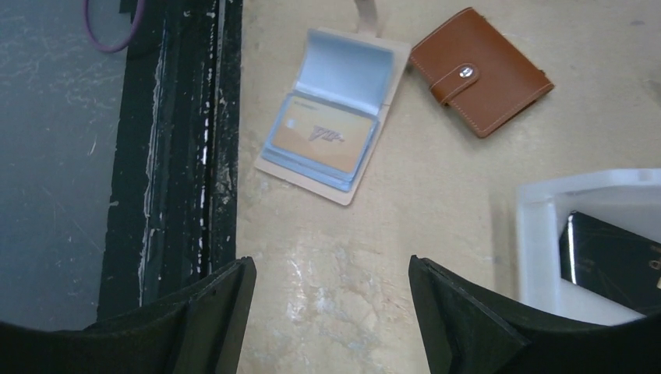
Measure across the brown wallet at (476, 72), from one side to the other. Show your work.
Physical size ≈ 7.8 cm
Opposite edges: (440, 102), (511, 45)
Apparent size = √((511 − 440)² + (102 − 45)²) = 91 px
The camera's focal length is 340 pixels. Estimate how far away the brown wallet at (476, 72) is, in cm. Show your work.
Distance from the camera = focal length × physical size / apparent size = 340 × 7.8 / 91 = 29.1 cm
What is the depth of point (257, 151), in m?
0.343
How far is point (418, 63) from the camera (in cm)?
30.2
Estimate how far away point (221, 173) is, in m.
0.348
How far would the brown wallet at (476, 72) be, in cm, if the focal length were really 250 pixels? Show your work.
Distance from the camera = focal length × physical size / apparent size = 250 × 7.8 / 91 = 21.4 cm
